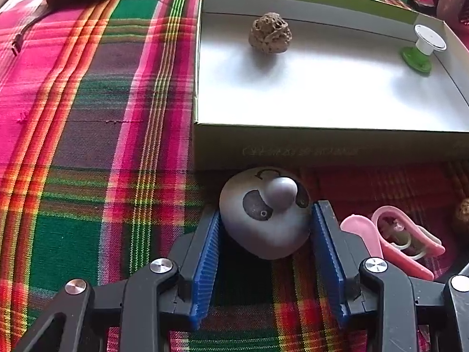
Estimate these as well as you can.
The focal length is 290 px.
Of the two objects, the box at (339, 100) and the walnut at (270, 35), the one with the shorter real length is the walnut.
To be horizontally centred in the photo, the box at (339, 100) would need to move left.
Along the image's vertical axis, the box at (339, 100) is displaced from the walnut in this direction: down.
